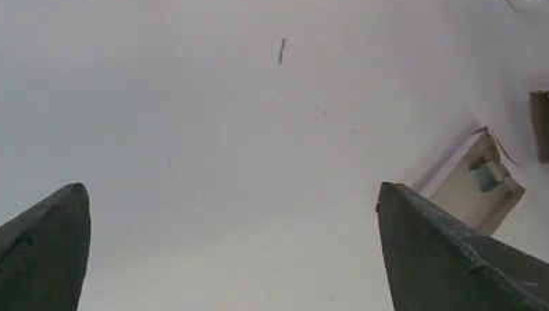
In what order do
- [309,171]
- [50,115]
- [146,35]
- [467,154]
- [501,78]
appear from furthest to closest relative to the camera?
[501,78]
[467,154]
[309,171]
[146,35]
[50,115]

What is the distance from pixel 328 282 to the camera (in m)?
0.26

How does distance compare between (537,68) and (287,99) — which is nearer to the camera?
(287,99)

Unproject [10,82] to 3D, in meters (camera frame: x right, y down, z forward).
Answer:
(-0.099, -0.027, 0.217)

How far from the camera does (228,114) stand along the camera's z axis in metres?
0.25

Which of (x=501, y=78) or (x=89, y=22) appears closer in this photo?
(x=89, y=22)

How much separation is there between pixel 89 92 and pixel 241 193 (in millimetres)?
73

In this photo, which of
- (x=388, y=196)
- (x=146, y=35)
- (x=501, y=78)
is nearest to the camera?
(x=388, y=196)

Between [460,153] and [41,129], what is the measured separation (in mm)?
197

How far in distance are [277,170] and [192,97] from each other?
47mm

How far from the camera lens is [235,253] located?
0.24 meters

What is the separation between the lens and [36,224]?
0.367 ft

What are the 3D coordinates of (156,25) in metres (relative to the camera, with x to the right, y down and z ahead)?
(-0.050, -0.054, 0.247)

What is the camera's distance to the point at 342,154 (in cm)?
27.4

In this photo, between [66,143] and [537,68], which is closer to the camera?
[66,143]

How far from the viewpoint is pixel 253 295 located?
9.54 inches

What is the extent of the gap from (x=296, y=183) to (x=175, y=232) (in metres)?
0.06

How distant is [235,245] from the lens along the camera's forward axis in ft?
0.80

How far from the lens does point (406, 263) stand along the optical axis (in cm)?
12.8

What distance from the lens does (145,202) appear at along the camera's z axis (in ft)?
0.76

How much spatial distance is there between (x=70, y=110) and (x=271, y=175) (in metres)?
0.09

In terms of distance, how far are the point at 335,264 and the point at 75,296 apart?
14.6 cm

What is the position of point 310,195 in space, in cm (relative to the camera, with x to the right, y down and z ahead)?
(1.5, 1.7, 26.2)
